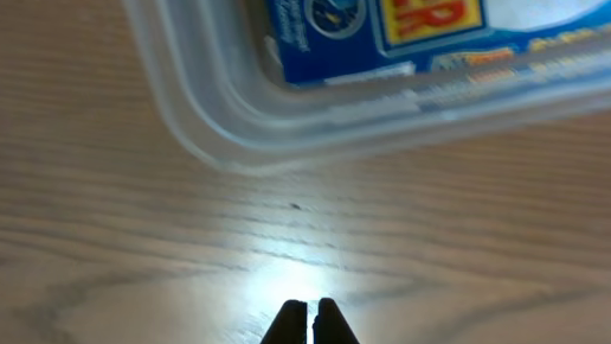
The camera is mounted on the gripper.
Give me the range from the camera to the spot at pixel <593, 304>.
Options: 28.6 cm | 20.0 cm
20.0 cm
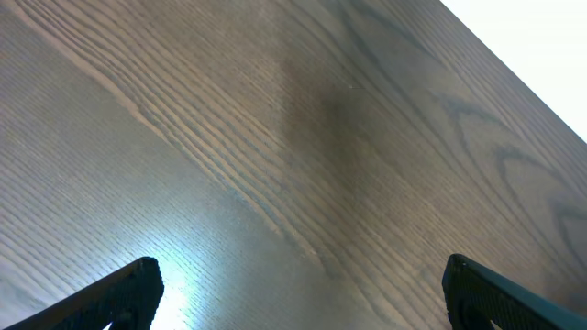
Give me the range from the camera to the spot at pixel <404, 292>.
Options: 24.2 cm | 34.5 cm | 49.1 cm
34.5 cm
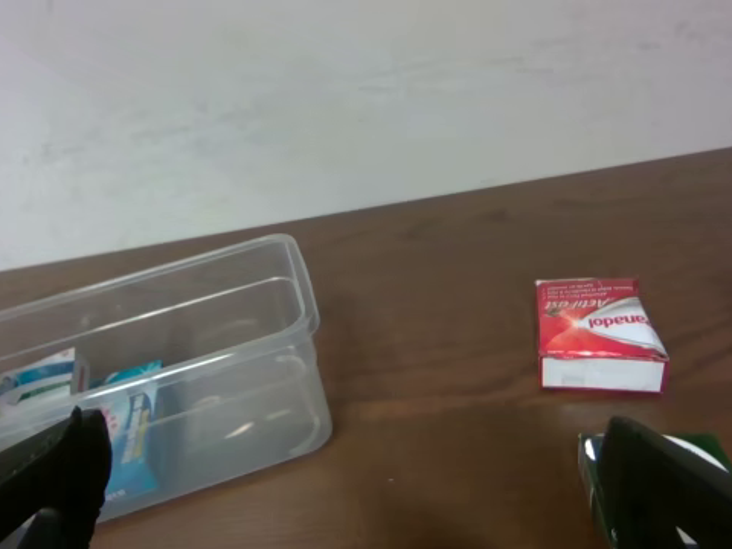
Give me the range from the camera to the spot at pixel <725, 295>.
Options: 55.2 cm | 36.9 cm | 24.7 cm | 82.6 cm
36.9 cm
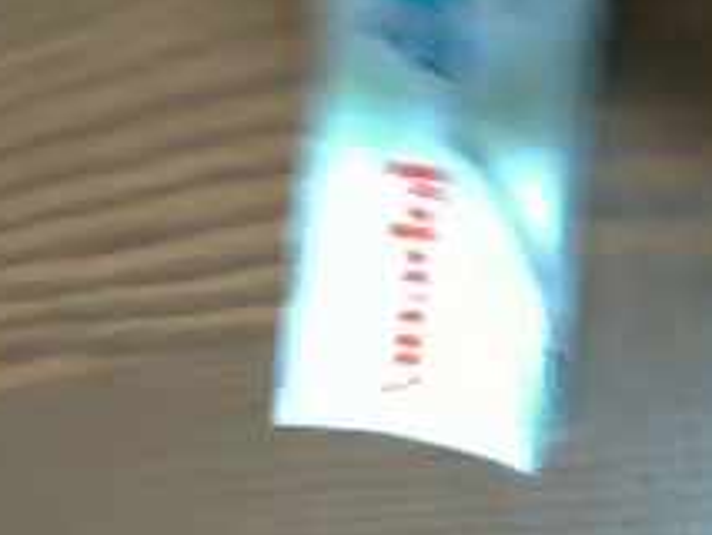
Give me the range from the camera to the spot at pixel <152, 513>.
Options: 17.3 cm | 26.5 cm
26.5 cm
